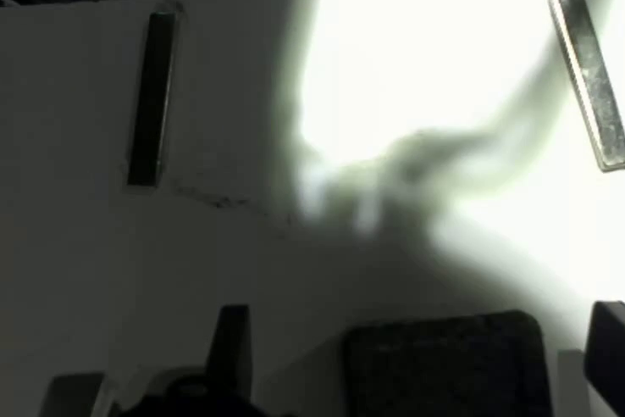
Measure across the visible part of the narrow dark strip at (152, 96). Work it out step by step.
Physical span ≈ 6.0 cm
Endpoints: (142, 186), (162, 11)
Apparent span = √((162 - 142)² + (186 - 11)²) = 176 px
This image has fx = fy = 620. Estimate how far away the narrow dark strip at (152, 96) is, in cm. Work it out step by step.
Distance = focal length · physical span / apparent span = 620 · 6.0 / 176 = 21.1 cm
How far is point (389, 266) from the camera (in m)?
0.19
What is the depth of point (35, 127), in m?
0.21
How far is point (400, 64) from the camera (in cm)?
20.0
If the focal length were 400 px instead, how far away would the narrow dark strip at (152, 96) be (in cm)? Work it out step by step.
Distance = focal length · physical span / apparent span = 400 · 6.0 / 176 = 13.6 cm
